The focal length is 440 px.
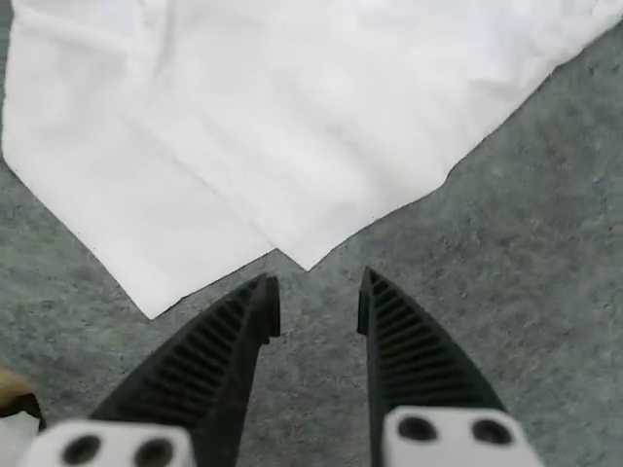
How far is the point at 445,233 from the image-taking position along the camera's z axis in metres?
0.21

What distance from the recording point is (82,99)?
16.8 centimetres

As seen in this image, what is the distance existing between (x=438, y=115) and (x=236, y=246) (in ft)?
0.34

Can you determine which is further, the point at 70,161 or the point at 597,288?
the point at 597,288

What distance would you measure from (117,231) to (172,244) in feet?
0.08

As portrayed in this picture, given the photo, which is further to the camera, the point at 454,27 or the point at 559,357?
the point at 559,357

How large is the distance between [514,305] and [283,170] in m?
0.14

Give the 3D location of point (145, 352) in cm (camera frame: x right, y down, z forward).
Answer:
(-7.6, 5.9, 21.0)

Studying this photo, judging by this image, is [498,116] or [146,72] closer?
[146,72]

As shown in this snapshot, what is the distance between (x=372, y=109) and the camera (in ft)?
0.61

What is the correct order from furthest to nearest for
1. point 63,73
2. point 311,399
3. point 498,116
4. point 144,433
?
1. point 311,399
2. point 498,116
3. point 63,73
4. point 144,433

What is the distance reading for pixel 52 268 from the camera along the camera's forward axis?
189 mm

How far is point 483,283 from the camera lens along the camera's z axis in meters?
0.22

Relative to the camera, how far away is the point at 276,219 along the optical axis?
0.20 meters

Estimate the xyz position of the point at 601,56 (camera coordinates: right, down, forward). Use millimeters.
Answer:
(129, -75, 193)

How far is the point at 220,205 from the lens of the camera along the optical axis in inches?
7.47

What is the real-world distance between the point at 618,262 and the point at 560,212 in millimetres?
51

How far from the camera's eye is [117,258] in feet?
0.62

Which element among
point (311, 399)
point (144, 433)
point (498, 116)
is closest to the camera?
point (144, 433)

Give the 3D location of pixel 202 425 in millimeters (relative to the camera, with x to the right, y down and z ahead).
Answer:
(-18, 35, 78)

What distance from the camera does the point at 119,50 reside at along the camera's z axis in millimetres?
164

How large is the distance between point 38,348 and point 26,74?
0.12 meters

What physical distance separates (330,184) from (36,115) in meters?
0.12
